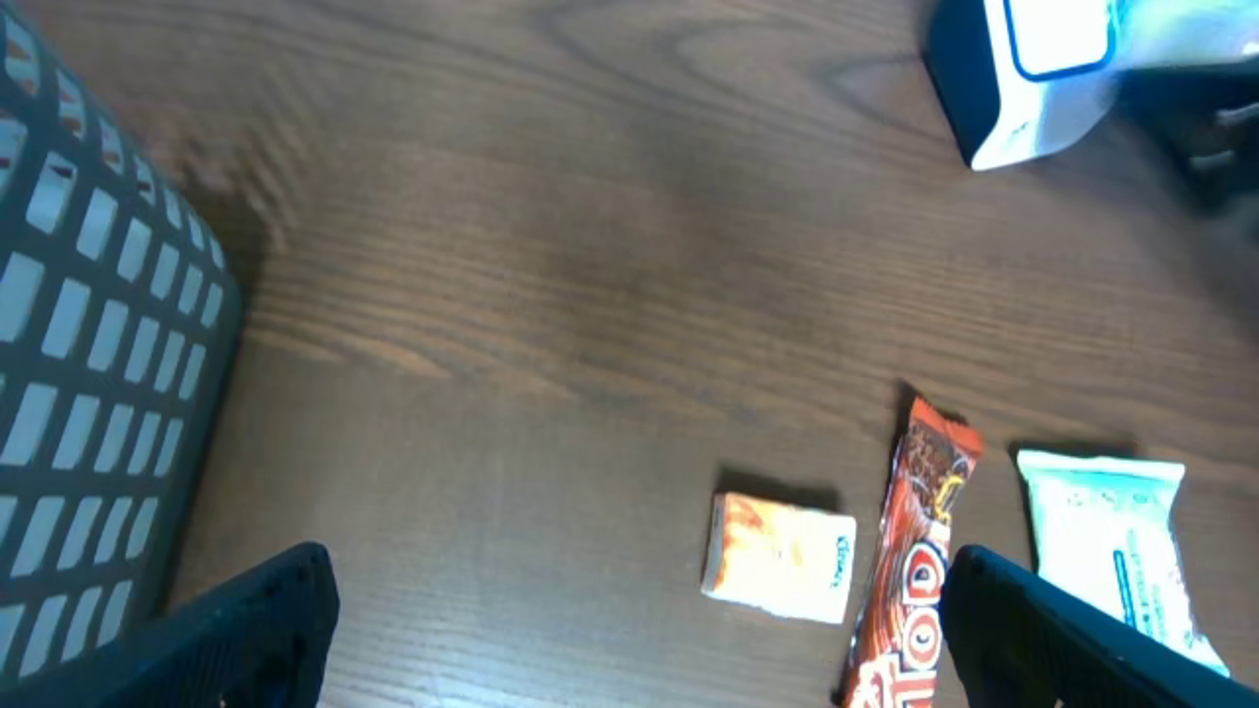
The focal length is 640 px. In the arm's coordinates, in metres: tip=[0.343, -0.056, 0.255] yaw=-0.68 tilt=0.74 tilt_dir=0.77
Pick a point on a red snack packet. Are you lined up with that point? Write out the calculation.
Red snack packet: pixel (898, 640)
Where the gripper would land, going straight down: (577, 547)
Error right in the picture: about 0.167 m
Error up in the picture: about -0.045 m
Picture right, in the arm's axes = (cos(yaw), sin(yaw)) = (cos(-0.68), sin(-0.68)) = (0.778, -0.629)
Picture up, in the arm's axes = (-sin(yaw), cos(yaw)) = (0.629, 0.778)
Move = error right * picture right + error up * picture up = 0.167 * (0.778, -0.629) + (-0.045) * (0.629, 0.778) = (0.102, -0.140) m
New position = tip + move = (0.343, -0.056) + (0.102, -0.140) = (0.445, -0.196) m
Distance to move = sqrt(0.102^2 + (-0.140)^2) = 0.173 m
Lined up (within 0.02 m)? 0.173 >= 0.02, so no
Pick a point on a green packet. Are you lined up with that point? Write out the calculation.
Green packet: pixel (1098, 498)
Where the gripper would land, going straight down: (577, 547)
Error right in the picture: about 0.290 m
Error up in the picture: about 0.028 m
Picture right, in the arm's axes = (cos(yaw), sin(yaw)) = (cos(-0.68), sin(-0.68)) = (0.778, -0.629)
Picture up, in the arm's axes = (-sin(yaw), cos(yaw)) = (0.629, 0.778)
Move = error right * picture right + error up * picture up = 0.290 * (0.778, -0.629) + 0.028 * (0.629, 0.778) = (0.243, -0.161) m
New position = tip + move = (0.343, -0.056) + (0.243, -0.161) = (0.586, -0.217) m
Distance to move = sqrt(0.243^2 + (-0.161)^2) = 0.291 m
Lined up (within 0.02 m)? 0.291 >= 0.02, so no
